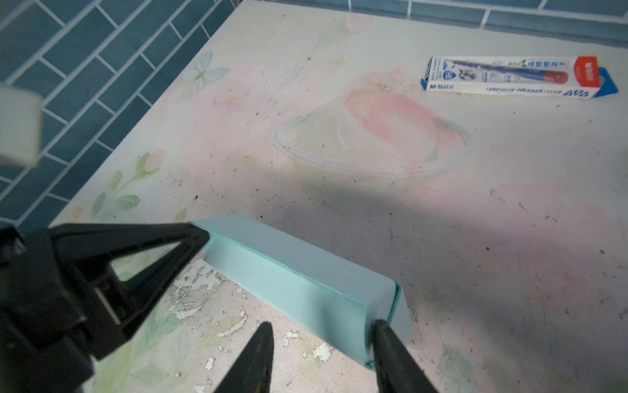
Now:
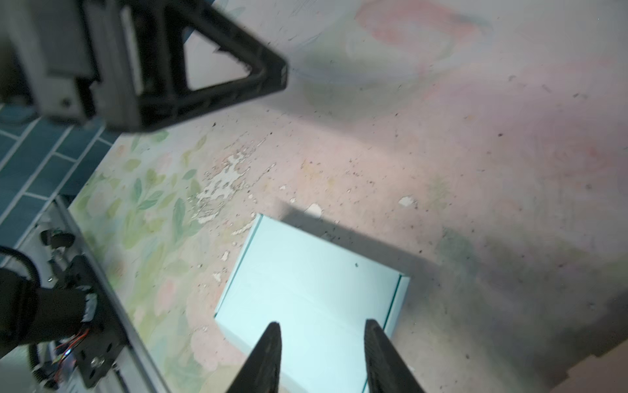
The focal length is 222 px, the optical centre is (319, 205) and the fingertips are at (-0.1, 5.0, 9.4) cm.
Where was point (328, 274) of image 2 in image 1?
out of view
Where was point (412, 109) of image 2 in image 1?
[406, 210]
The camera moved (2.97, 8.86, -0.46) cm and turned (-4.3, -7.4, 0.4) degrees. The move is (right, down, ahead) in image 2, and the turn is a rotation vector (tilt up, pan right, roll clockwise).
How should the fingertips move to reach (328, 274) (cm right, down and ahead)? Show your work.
Same point in image 1: out of view, so can't triangulate
Depth: about 18.8 cm
Right of the camera: about 0.8 cm
Down from the camera: about 5.5 cm
From the fingertips = (right, down, depth) - fingertips = (0.8, 5.5, 18.8) - (-0.1, 5.0, 9.4) = (0.9, 0.5, 9.4) cm
Would the fingertips close on that exact spot? no
